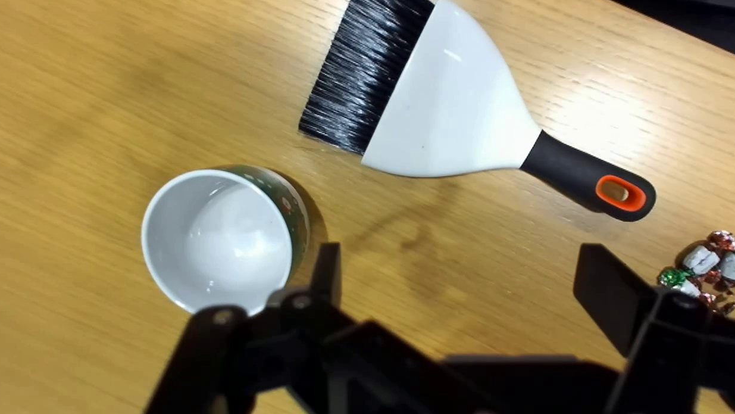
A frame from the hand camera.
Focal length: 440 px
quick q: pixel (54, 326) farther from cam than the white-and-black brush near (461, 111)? Yes
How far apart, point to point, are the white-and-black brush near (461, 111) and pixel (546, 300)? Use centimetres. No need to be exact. They're about 19 cm apart.
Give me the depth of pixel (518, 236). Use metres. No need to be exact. About 0.39 m.
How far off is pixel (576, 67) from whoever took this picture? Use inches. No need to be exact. About 14 in.
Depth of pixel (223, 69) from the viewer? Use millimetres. The depth is 398 mm.
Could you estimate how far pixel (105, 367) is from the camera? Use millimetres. About 473 mm from the camera.
